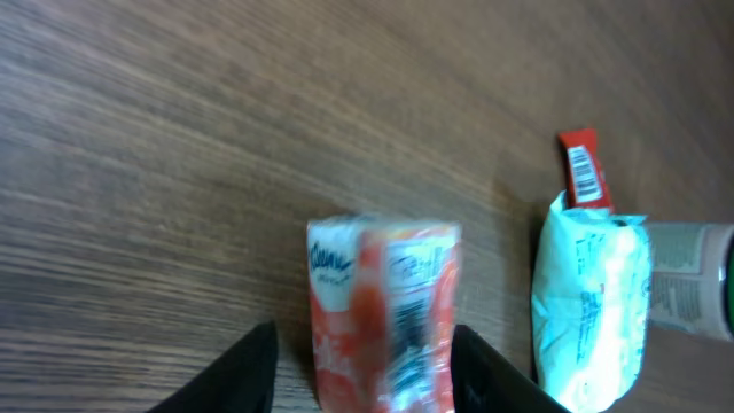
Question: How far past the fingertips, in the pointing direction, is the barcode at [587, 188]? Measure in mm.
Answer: 128 mm

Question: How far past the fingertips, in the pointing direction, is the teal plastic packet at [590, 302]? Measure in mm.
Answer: 72 mm

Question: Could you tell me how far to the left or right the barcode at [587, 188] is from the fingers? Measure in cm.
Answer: 12.9 cm to the right

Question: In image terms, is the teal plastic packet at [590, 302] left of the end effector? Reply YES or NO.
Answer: NO

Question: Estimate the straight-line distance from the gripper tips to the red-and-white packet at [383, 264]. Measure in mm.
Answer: 23 mm

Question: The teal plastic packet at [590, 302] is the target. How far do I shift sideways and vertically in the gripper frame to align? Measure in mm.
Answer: 109 mm to the right / 46 mm down

